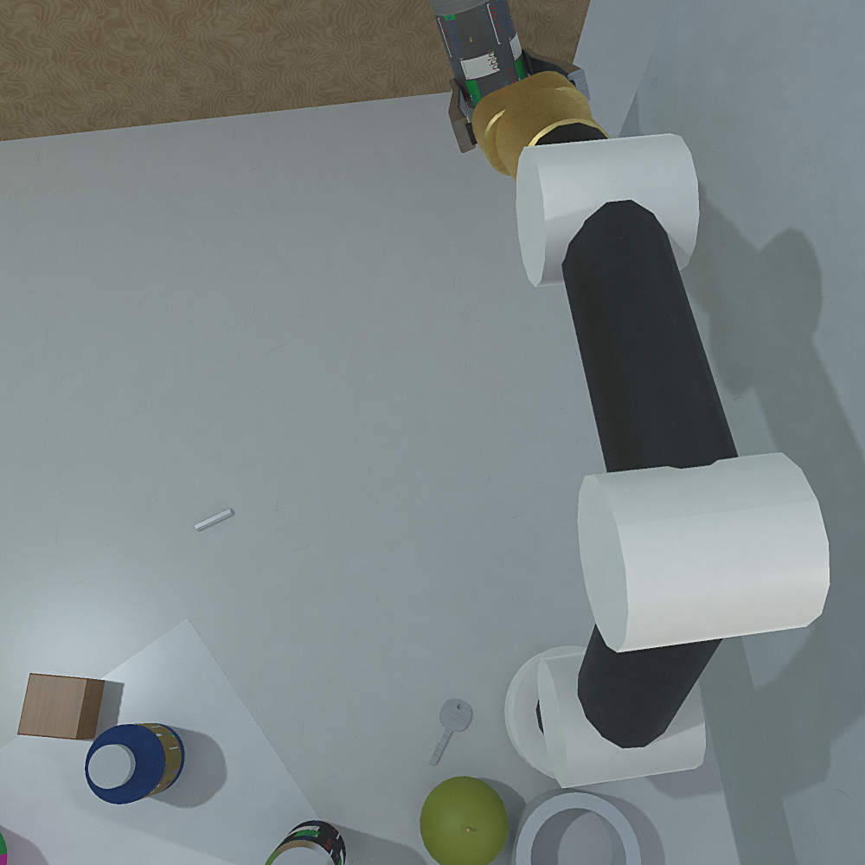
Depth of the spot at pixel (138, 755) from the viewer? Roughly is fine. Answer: 0.69 metres.
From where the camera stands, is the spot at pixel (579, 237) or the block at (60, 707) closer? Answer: The spot at pixel (579, 237).
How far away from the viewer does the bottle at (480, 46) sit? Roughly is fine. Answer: 0.77 metres.
